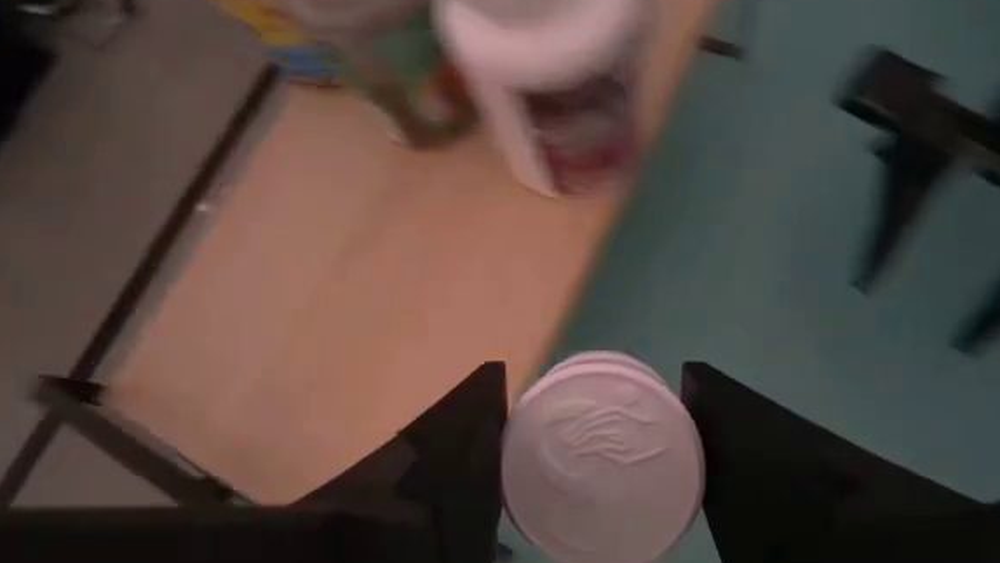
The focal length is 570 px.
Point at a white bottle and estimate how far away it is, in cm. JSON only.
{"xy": [603, 459], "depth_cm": 8.3}
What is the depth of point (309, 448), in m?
0.253
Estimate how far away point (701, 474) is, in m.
0.082
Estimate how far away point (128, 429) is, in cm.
27.6
